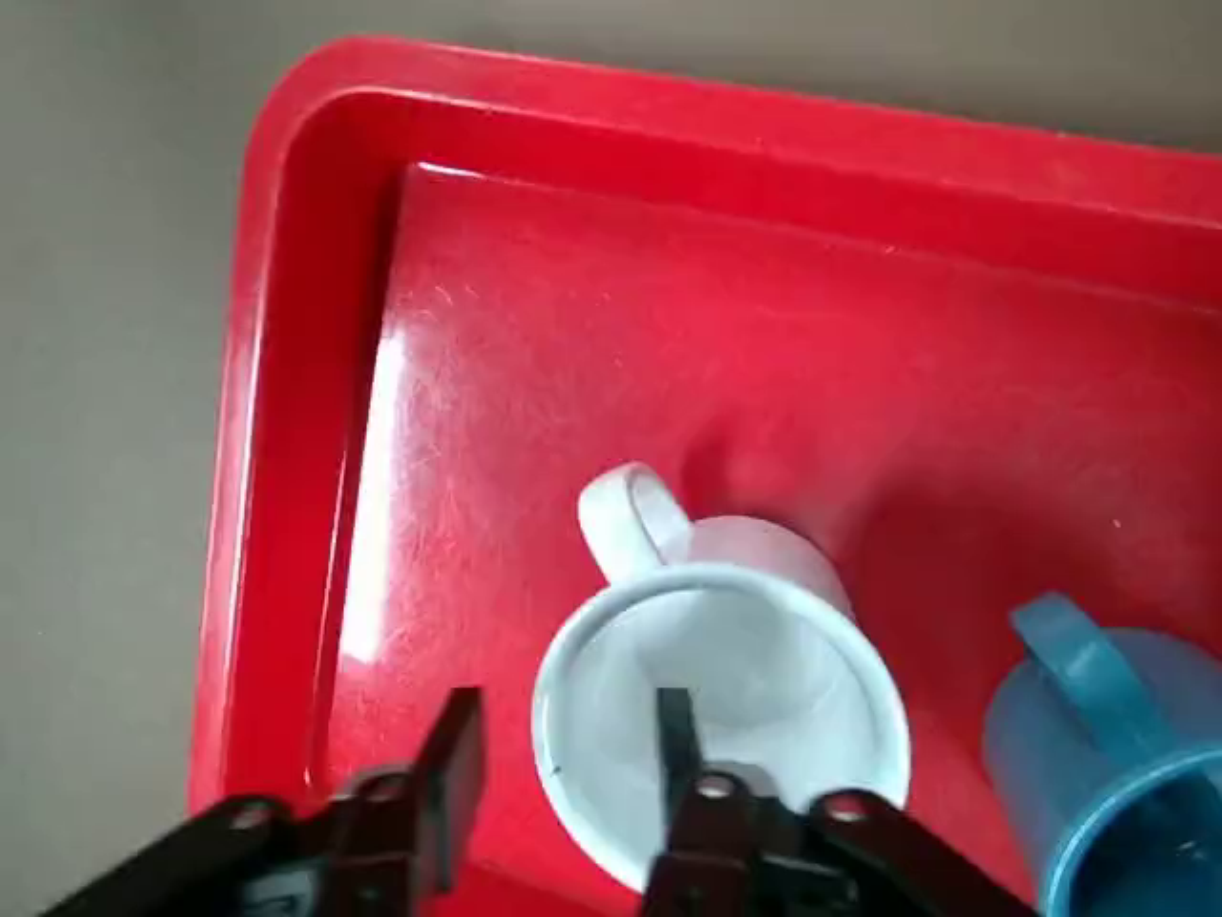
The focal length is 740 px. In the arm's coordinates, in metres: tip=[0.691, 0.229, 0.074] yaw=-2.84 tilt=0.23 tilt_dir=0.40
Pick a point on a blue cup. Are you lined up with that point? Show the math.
Blue cup: at (1110, 765)
Spot straight below the gripper: (590, 692)
Offset right in the picture ~ 0.103 m
Offset up in the picture ~ -0.001 m
Picture right, in the arm's axes = (cos(yaw), sin(yaw)) = (cos(-2.84), sin(-2.84)) = (-0.955, -0.297)
Picture up, in the arm's axes = (-sin(yaw), cos(yaw)) = (0.297, -0.955)
Move = offset right * picture right + offset up * picture up = 0.103 * (-0.955, -0.297) + (-0.001) * (0.297, -0.955) = (-0.099, -0.030) m
Target = tip + move = (0.691, 0.229) + (-0.099, -0.030) = (0.592, 0.199) m
Distance to move = sqrt((-0.099)**2 + (-0.030)**2) = 0.103 m
Lined up (within 0.02 m)? 0.103 >= 0.02, so no
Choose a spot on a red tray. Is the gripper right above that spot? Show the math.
Red tray: at (573, 306)
Spot straight below the gripper: (590, 692)
Offset right in the picture ~ -0.017 m
Offset up in the picture ~ 0.090 m
Picture right, in the arm's axes = (cos(yaw), sin(yaw)) = (cos(-2.84), sin(-2.84)) = (-0.955, -0.297)
Picture up, in the arm's axes = (-sin(yaw), cos(yaw)) = (0.297, -0.955)
Move = offset right * picture right + offset up * picture up = -0.017 * (-0.955, -0.297) + 0.090 * (0.297, -0.955) = (0.043, -0.081) m
Target = tip + move = (0.691, 0.229) + (0.043, -0.081) = (0.734, 0.148) m
Distance to move = sqrt(0.043**2 + (-0.081)**2) = 0.092 m
Lined up (within 0.02 m)? 0.092 >= 0.02, so no
